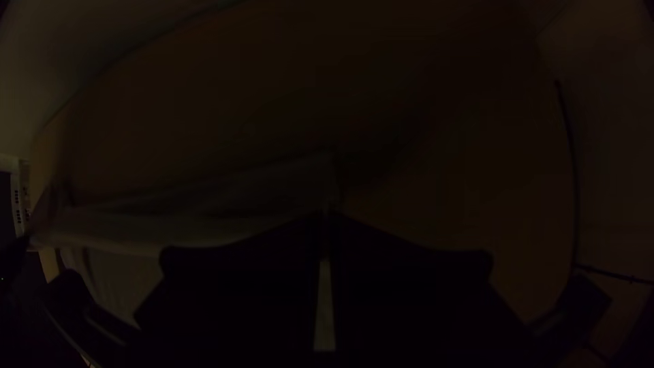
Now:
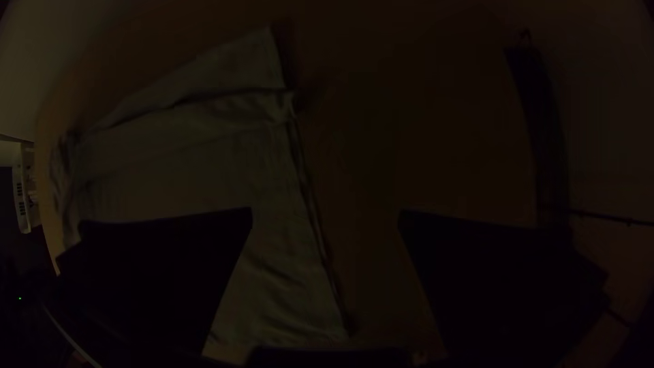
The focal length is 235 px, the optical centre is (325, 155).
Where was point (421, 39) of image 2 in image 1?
[507, 183]
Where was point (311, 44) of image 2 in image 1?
[380, 199]
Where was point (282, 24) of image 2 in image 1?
[337, 158]
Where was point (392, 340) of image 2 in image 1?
out of view
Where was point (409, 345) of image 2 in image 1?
out of view
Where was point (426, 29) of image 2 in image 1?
[513, 168]
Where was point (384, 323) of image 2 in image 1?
out of view
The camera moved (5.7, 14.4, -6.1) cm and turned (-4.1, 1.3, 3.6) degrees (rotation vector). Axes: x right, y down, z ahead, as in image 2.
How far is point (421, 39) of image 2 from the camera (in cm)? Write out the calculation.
In image 1: (507, 183)
Lens distortion: too large to triangulate
Depth ≈ 24.1 cm
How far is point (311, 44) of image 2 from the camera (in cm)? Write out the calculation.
In image 1: (380, 199)
Lens distortion: too large to triangulate
Depth ≈ 24.4 cm
